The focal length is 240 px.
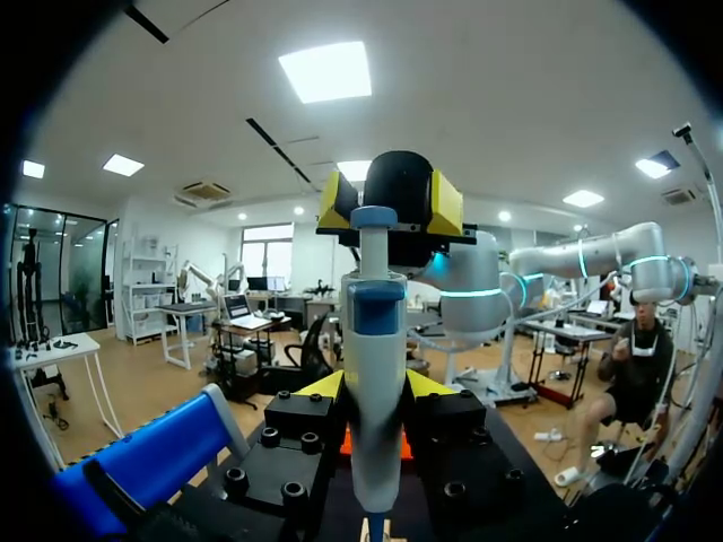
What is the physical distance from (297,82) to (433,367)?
342.1cm

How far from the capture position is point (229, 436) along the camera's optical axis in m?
0.206

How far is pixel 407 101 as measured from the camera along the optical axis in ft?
5.168

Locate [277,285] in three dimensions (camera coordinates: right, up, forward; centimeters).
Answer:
(-230.7, -6.0, 544.2)

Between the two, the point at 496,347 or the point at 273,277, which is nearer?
the point at 496,347

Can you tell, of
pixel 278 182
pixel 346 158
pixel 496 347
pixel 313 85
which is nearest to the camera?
pixel 313 85

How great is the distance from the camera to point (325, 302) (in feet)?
13.353

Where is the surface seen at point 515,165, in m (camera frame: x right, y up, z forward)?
(1.821, 1.505, 2.415)

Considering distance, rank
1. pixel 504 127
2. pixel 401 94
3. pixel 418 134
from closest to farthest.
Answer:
pixel 401 94
pixel 504 127
pixel 418 134

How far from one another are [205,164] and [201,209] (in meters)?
2.035

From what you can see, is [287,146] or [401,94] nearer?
[401,94]

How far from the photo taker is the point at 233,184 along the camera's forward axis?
3.092m

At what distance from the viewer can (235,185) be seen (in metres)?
3.148

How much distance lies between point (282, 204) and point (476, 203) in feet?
11.715

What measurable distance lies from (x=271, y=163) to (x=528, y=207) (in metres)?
4.237

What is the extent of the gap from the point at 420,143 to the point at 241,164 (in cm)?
224.7

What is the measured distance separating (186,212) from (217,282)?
10.078 feet

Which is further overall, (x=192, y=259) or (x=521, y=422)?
(x=192, y=259)

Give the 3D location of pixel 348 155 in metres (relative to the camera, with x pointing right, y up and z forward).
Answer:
(-0.302, 1.539, 2.598)

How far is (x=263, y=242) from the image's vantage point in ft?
18.235

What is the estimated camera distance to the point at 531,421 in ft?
4.798

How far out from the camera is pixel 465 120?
1.748 meters

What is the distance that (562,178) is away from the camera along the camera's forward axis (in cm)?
239.5
